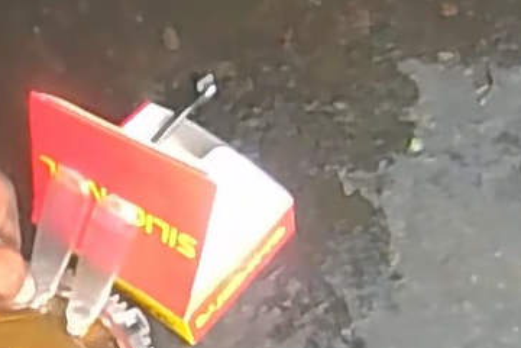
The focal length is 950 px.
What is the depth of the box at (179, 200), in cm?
59.3
